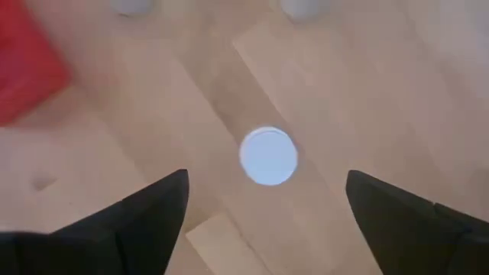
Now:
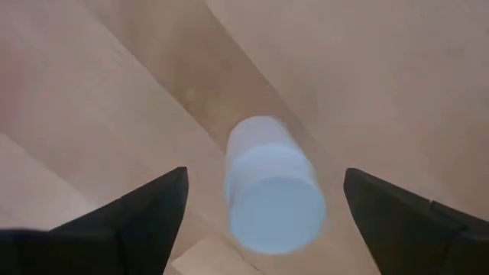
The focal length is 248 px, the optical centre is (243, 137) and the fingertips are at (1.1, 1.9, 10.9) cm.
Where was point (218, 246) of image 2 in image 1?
[224, 222]
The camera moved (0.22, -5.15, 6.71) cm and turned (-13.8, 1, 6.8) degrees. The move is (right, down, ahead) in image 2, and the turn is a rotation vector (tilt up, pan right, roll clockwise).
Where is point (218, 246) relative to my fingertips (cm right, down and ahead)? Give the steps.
In image 1: (224, 222)
Lens distortion: small
With the camera's turn undone = (224, 222) rotated by (13.8, -1, -6.8) degrees = (227, 161)
Parallax in y = 161 - 246 = -85 px
Pixels from centre = 161 - 137 = 24 px
Depth = (focal length · move down - pixels from centre · move ahead) / parallax = (248 · (-5.15) - 24 · 6.71) / (-85) = (-1277.2 - 161.04) / (-85) = -1438.24 / (-85) = 16.9 cm
Right of the camera = (x - centre x) · depth / focal length = (218 - 243) · 16.9 / 248 = -1.7 cm
Down from the camera = (y - centre y) · depth / focal length = (246 - 137) · 16.9 / 248 = 7.4 cm
From the fingertips = (right, down, depth) - fingertips = (-1.7, 7.4, 16.9) - (1.1, 1.9, 10.9) = (-2.8, 5.5, 6.0) cm
Is that point where the fingertips would close? no
